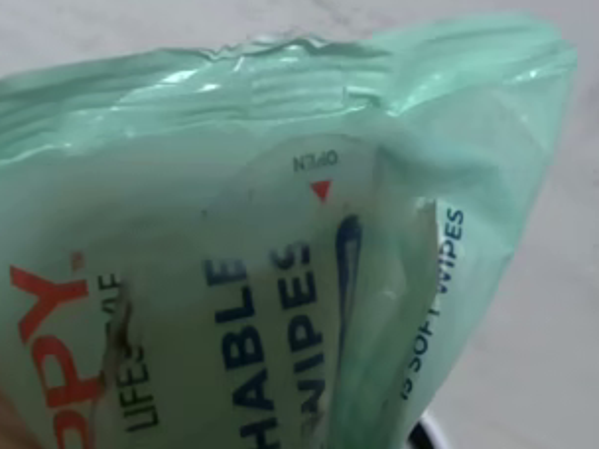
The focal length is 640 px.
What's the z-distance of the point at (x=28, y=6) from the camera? 17.3 cm
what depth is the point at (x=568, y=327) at 20.8 cm
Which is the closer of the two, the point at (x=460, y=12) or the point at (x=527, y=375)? The point at (x=460, y=12)
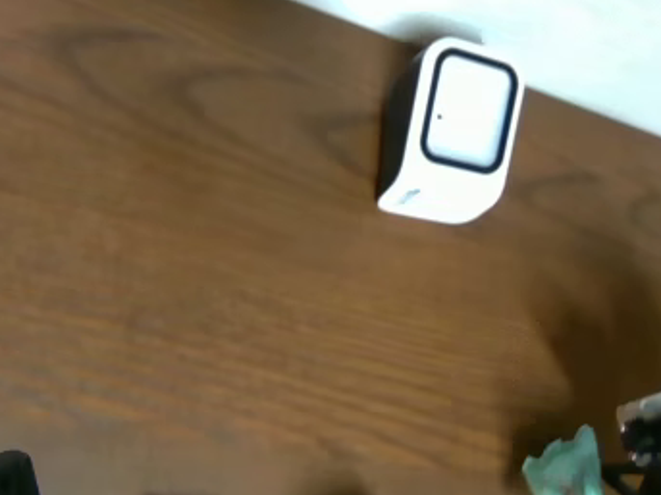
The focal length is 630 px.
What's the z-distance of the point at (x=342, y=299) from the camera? 48.9 cm
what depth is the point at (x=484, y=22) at 52.4 cm
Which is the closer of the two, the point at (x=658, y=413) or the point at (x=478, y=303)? The point at (x=658, y=413)
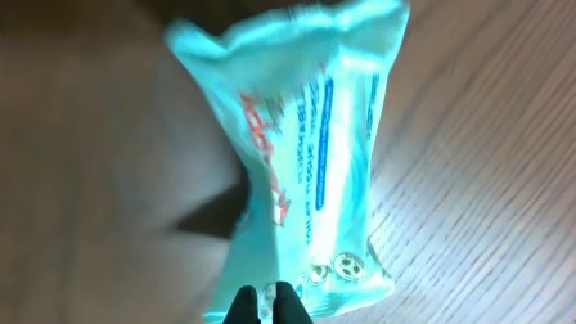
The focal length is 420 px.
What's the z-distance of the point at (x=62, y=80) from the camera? 14.4 cm
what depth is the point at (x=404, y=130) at 18.9 cm
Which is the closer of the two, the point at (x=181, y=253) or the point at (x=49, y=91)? The point at (x=49, y=91)
